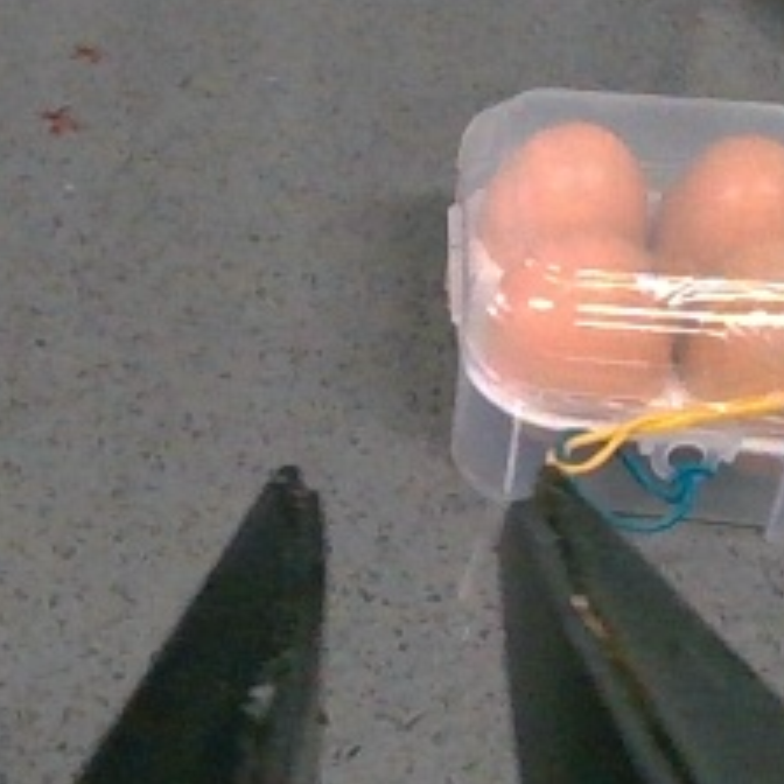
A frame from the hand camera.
Would a ruler show the egg @ <568, 183> as wider than 2.1 cm?
a: No
b: Yes
-> b
how far apart the box @ <677, 288> and the egg @ <568, 183>
a: 2.1 cm
b: 4.3 cm
-> b
